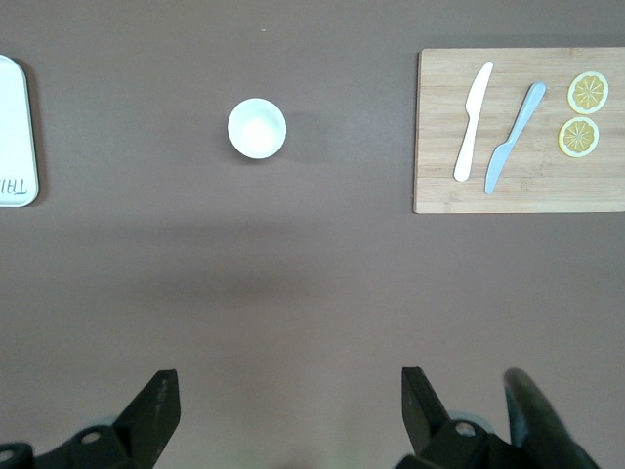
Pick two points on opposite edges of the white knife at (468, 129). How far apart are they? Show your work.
Physical size ≈ 16.9 cm
Edges: (458, 180), (483, 64)
Size in pixels = √((483 - 458)² + (180 - 64)²) = 119 px
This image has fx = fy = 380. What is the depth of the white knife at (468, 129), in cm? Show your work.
Depth = focal length · physical size / size in pixels = 380 · 16.9 / 119 = 54.0 cm
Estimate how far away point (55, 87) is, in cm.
55.7
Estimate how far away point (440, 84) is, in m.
0.549
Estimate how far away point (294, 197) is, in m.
0.589
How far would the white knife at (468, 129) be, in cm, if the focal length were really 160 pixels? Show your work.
Depth = focal length · physical size / size in pixels = 160 · 16.9 / 119 = 22.7 cm
